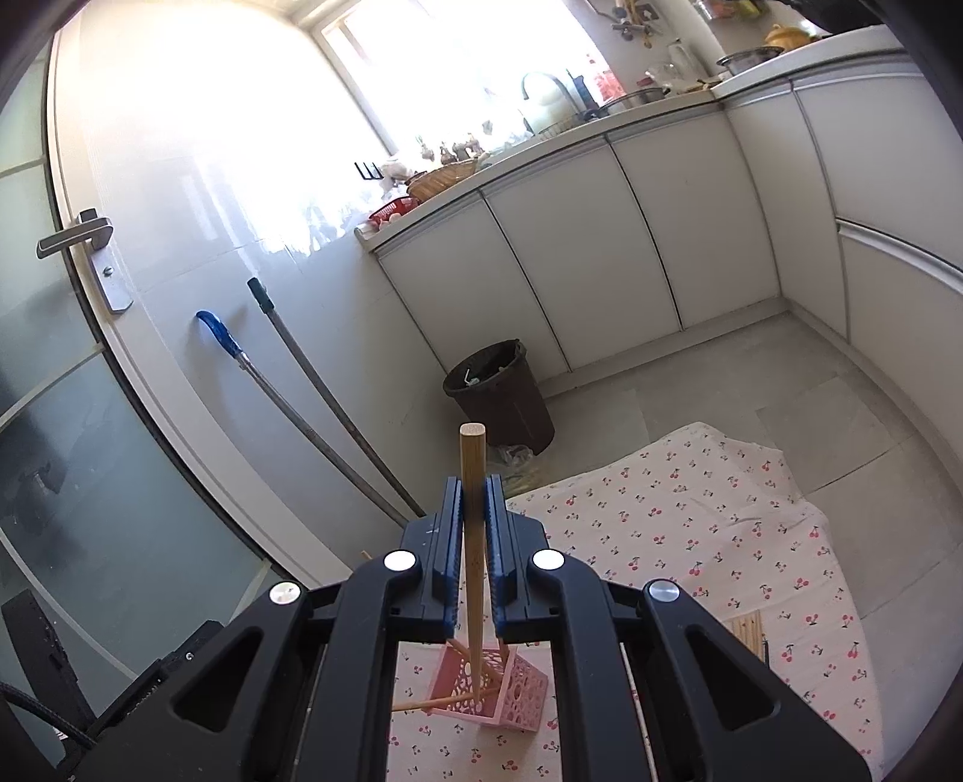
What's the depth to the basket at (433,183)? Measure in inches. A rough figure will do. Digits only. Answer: 42
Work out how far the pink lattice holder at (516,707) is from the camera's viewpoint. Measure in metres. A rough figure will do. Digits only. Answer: 0.24
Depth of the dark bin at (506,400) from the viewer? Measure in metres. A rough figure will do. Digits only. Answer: 0.99
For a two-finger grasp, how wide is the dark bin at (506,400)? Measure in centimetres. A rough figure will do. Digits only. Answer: 21
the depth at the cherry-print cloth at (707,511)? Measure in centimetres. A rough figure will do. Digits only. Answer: 37
